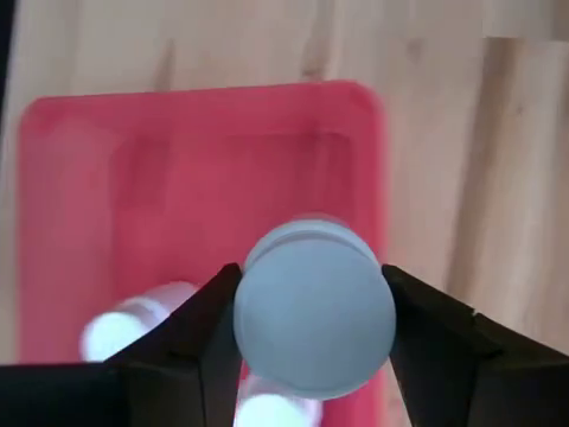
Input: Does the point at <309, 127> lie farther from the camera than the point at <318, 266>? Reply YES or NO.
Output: YES
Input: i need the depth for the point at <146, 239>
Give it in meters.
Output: 0.253
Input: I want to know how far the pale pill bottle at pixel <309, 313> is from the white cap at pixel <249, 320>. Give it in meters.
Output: 0.013
